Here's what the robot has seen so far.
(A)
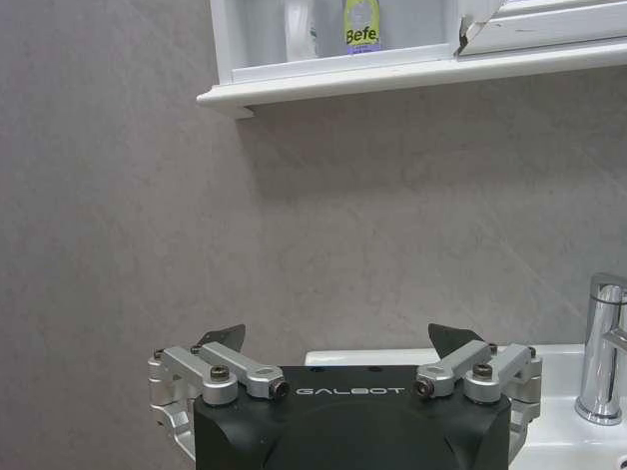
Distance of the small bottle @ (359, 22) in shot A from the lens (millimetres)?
467 mm.
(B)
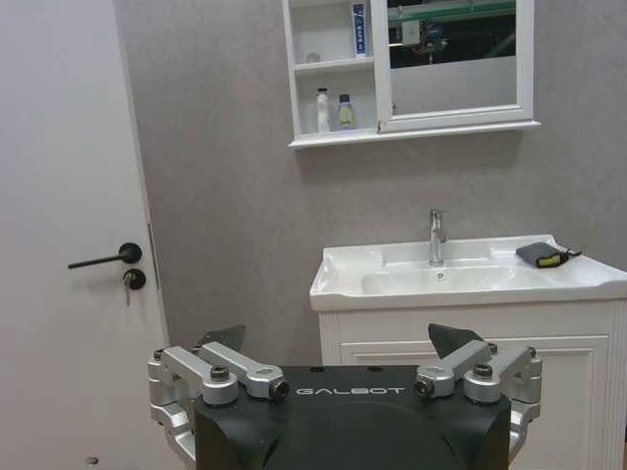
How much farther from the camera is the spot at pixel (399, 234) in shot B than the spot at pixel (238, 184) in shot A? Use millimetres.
820 mm.
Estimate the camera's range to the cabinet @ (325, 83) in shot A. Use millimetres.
441 mm.
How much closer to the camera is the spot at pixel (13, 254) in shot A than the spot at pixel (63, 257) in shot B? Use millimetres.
275 mm.
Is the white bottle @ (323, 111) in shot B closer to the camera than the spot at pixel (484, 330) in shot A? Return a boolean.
False
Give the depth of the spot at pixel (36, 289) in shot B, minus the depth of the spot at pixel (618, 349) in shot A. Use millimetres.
505 mm.
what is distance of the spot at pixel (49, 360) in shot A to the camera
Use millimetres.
693 mm.
